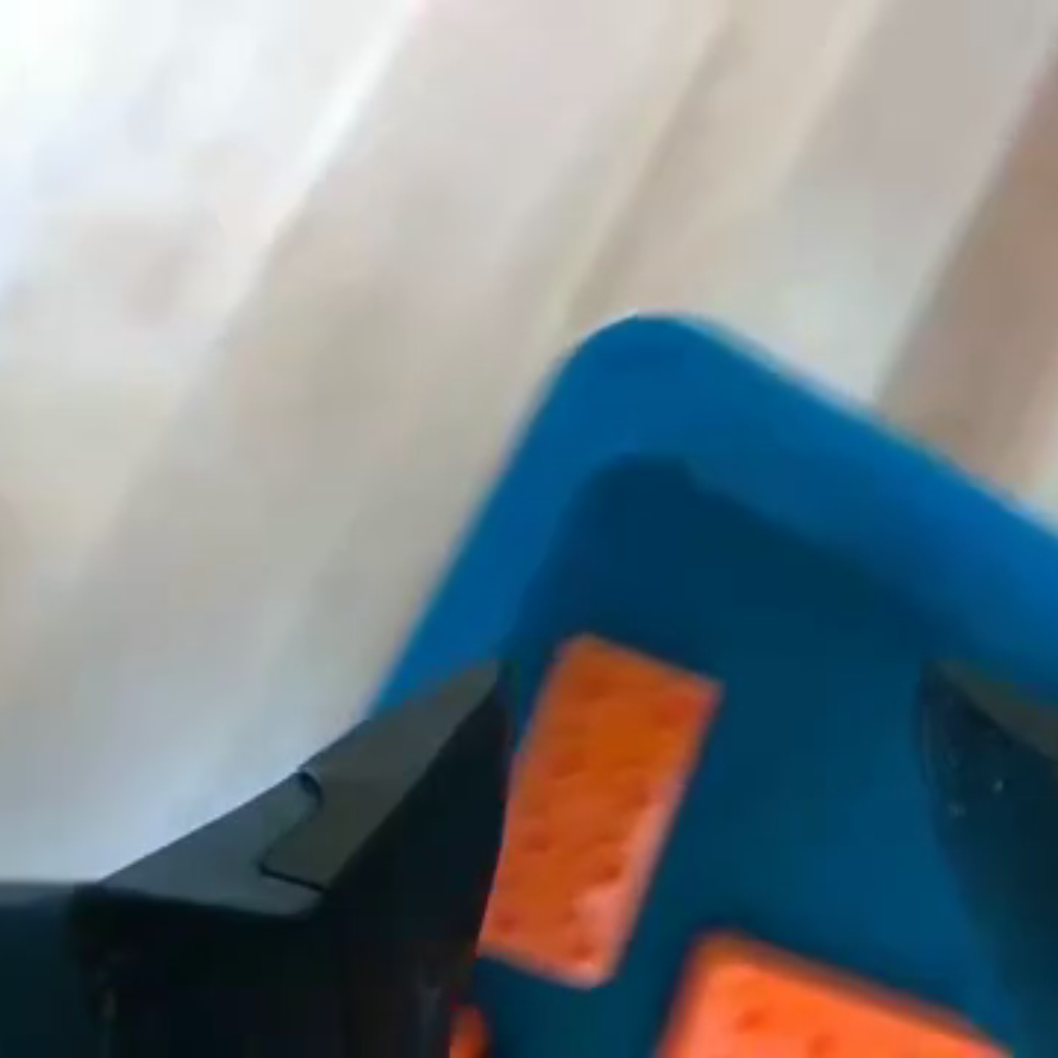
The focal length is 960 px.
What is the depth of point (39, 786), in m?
0.200
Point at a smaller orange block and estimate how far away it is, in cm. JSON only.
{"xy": [621, 715], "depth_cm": 19.0}
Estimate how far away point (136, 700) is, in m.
0.203
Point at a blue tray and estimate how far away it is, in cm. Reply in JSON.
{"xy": [718, 527], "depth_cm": 21.5}
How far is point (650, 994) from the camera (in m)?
0.210
